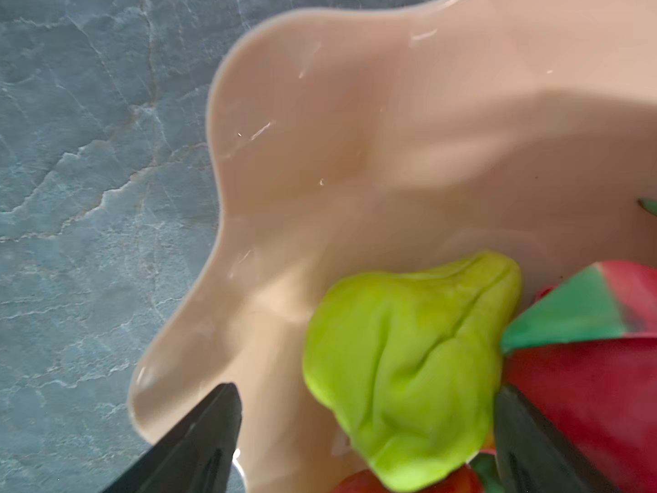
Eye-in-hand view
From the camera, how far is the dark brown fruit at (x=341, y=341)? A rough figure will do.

no dark brown fruit in this image

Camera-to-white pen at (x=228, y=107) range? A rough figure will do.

white pen not found

